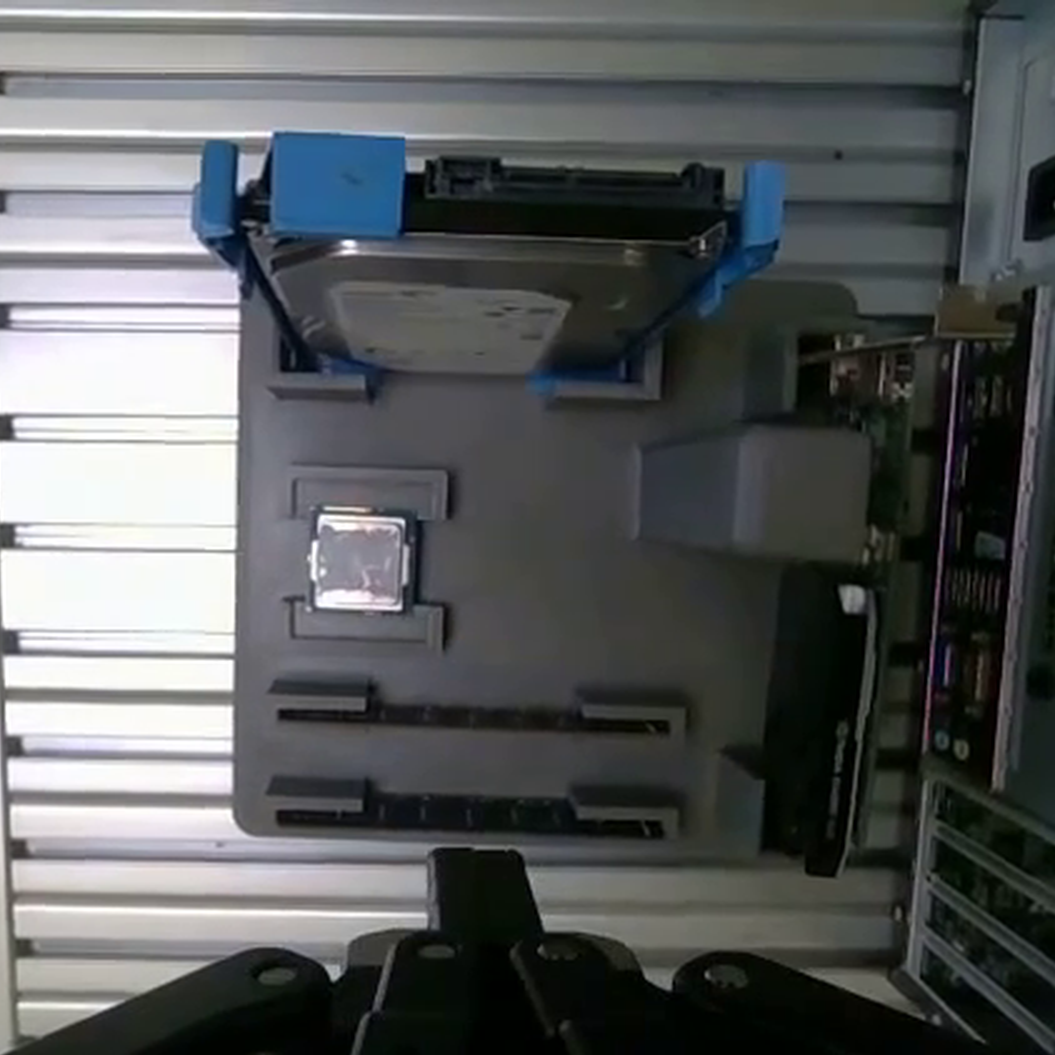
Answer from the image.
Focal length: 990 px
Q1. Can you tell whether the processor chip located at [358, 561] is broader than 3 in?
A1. Nope

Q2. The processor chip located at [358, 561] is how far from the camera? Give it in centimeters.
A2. 34.2 cm

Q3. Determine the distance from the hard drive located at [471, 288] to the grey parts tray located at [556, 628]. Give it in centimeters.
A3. 15.6 cm

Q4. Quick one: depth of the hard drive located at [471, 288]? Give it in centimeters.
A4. 22.8 cm

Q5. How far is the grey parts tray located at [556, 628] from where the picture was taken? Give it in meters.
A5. 0.355 m

